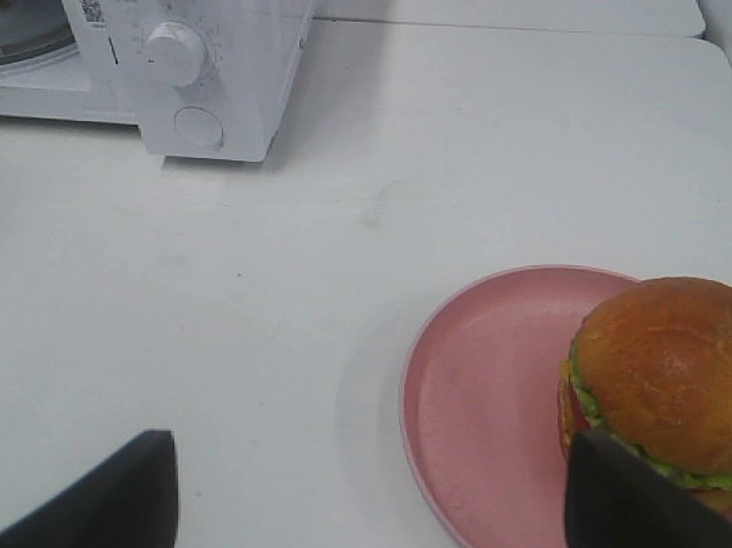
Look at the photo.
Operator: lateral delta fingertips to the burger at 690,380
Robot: Right by 0.134 m.
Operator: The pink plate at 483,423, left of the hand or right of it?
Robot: Right.
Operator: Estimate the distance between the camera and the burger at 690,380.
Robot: Approx. 0.283 m.
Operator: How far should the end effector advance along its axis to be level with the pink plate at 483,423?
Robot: Approx. 0.235 m.
